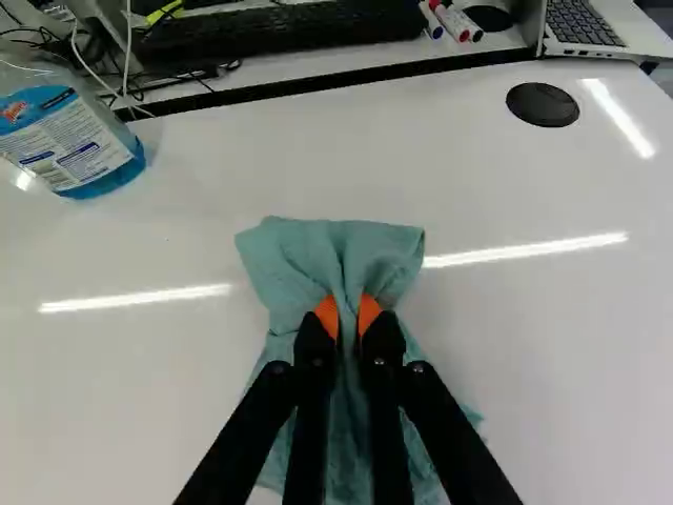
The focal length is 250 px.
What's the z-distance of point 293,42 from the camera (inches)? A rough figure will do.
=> Around 15 inches.
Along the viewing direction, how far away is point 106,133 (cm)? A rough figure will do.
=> Somewhere near 26 centimeters.
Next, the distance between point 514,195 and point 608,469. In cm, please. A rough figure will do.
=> It's about 24 centimeters.
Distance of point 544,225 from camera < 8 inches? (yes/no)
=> no
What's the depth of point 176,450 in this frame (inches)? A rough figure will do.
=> About 7 inches.
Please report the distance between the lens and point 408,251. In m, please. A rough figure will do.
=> Around 0.16 meters.
